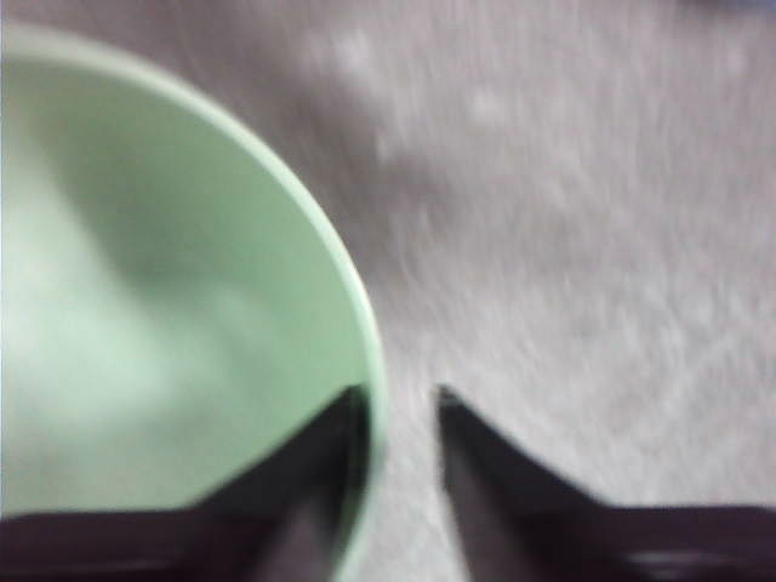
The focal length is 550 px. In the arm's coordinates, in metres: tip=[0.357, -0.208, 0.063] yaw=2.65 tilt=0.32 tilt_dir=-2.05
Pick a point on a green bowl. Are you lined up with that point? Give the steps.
Green bowl: pixel (187, 314)
Going straight down, the gripper lands at: (398, 361)
Error right in the image: about -0.069 m
Error up in the image: about 0.019 m
Image right, in the arm's axes = (cos(yaw), sin(yaw)) = (cos(2.65), sin(2.65)) = (-0.882, 0.472)
Image up, in the arm's axes = (-sin(yaw), cos(yaw)) = (-0.472, -0.882)
Move = error right * image right + error up * image up = -0.069 * (-0.882, 0.472) + 0.019 * (-0.472, -0.882) = (0.052, -0.049) m
Goal = tip + move = (0.357, -0.208) + (0.052, -0.049) = (0.409, -0.257) m
Distance to move = sqrt(0.052^2 + (-0.049)^2) = 0.071 m
Lined up (within 0.02 m)? 0.071 >= 0.02, so no
